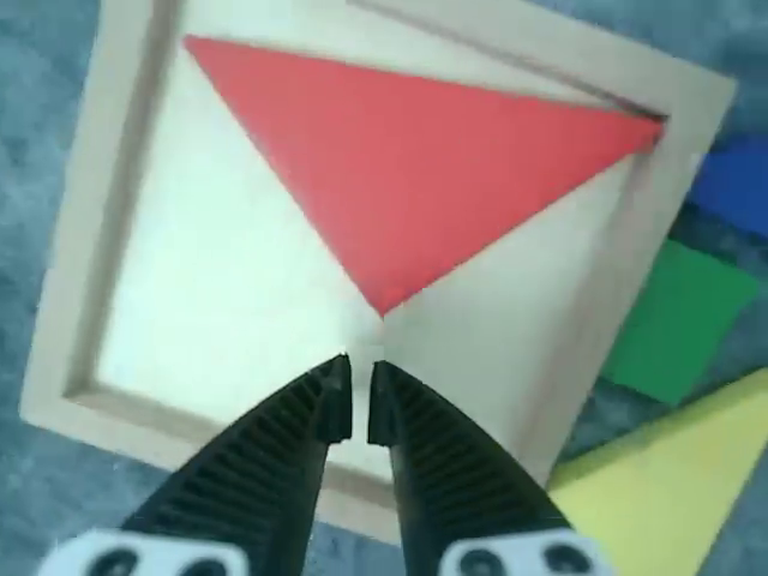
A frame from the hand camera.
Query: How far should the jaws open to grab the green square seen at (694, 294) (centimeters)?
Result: approximately 2.2 centimeters
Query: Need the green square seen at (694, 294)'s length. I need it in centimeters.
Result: approximately 3.5 centimeters
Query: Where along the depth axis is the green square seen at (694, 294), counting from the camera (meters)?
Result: approximately 0.124 meters
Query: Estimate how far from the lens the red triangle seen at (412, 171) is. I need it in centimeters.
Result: approximately 11.9 centimeters
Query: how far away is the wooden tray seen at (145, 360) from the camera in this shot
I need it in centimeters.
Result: approximately 13.6 centimeters
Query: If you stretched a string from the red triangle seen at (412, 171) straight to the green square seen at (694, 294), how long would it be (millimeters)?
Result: approximately 70 millimeters
